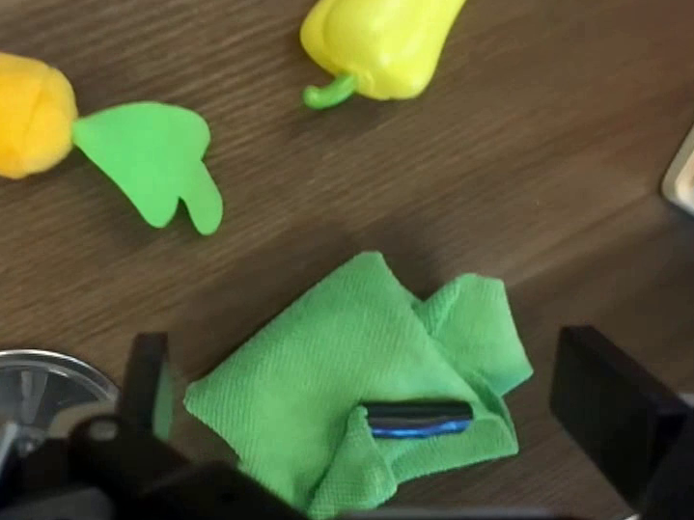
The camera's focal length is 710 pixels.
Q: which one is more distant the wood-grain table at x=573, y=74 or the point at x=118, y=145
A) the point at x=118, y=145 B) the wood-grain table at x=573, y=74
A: B)
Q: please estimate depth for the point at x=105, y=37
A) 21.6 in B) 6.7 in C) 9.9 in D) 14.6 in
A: C)
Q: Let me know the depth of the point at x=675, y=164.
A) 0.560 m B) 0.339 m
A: B)
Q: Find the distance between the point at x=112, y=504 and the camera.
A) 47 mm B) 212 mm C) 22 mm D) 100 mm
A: D)
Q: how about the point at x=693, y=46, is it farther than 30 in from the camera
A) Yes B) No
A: B)
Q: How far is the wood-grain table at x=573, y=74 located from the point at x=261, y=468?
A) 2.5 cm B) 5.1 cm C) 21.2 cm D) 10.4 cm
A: C)
